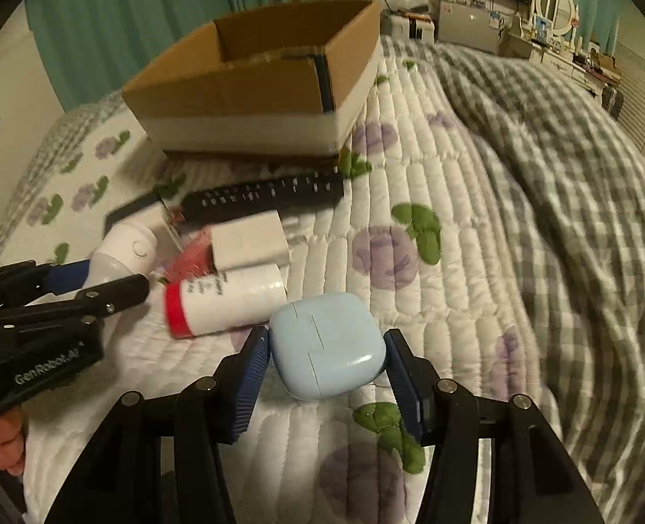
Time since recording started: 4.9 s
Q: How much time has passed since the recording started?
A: 4.9 s
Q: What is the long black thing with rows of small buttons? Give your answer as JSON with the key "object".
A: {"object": "remote control"}
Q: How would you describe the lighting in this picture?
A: Dim indoor light
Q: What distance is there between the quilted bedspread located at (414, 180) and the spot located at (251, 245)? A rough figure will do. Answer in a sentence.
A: They're about 131 mm apart.
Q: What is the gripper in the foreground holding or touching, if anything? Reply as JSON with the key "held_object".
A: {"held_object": "small light blue rounded case"}
